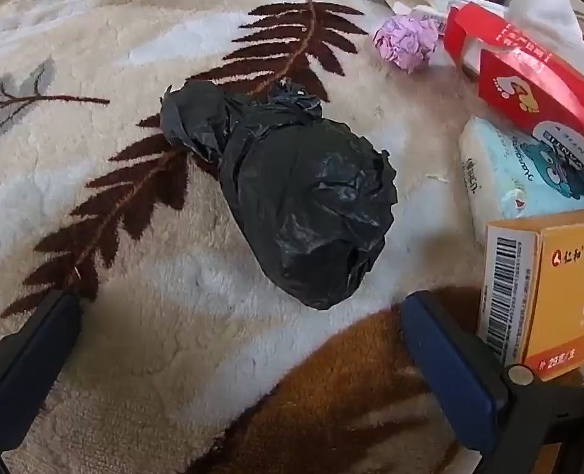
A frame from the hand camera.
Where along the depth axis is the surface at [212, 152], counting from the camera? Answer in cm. Looks like 10.8 centimeters.
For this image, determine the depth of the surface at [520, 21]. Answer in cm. Looks like 14.1 centimeters.
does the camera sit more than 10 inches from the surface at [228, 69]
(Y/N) N
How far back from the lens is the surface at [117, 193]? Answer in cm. Approximately 12.0 centimeters.
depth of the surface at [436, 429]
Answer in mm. Approximately 96 millimeters.
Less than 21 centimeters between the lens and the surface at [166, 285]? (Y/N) Y
